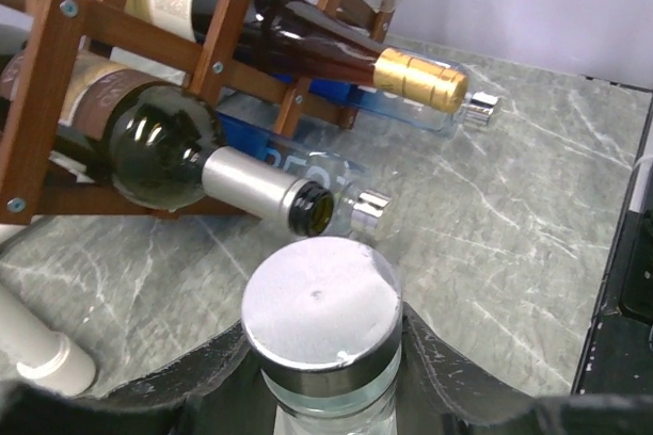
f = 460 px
Width-wise, the chrome bottle cap @ (321,302) comes in at 0.031 m.
In this image, the depth of the chrome bottle cap @ (321,302) is roughly 0.089 m.
